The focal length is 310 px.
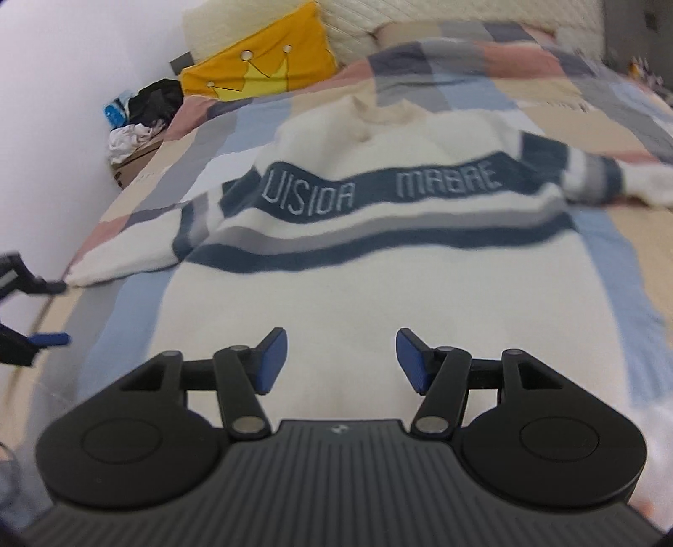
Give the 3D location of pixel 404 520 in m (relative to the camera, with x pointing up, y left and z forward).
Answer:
(-0.039, -0.009, 0.034)

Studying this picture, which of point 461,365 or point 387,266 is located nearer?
point 461,365

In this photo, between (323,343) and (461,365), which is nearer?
(461,365)

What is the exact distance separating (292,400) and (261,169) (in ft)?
1.17

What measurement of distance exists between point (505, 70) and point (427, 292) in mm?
792

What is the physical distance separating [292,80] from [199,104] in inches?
13.68

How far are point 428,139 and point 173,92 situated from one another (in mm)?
1312

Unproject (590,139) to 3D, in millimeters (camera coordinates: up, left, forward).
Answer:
(240, -487, 434)

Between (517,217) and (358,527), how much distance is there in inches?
13.72

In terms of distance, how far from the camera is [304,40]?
2.992 feet

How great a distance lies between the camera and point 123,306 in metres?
0.40

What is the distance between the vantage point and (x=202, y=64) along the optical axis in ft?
3.34

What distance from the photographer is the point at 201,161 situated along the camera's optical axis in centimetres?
72.2

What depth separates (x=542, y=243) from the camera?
0.27 m

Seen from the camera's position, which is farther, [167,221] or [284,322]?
[167,221]

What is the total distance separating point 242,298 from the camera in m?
0.32

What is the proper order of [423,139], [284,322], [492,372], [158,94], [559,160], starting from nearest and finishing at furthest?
1. [492,372]
2. [284,322]
3. [559,160]
4. [423,139]
5. [158,94]

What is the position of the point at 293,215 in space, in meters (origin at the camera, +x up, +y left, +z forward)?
(0.060, 0.063, 0.398)

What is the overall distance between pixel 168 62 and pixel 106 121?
0.45 metres

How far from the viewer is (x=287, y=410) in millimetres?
226

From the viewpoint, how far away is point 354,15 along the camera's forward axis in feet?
3.00

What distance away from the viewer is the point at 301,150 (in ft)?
1.51

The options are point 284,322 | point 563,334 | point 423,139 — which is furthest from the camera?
point 423,139
